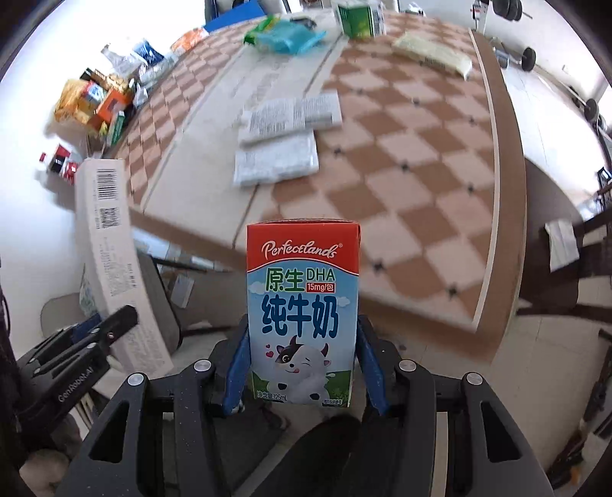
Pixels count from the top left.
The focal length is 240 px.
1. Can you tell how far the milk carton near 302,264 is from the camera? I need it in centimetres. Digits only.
9.2
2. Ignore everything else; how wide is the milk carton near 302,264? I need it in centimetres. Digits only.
4.5
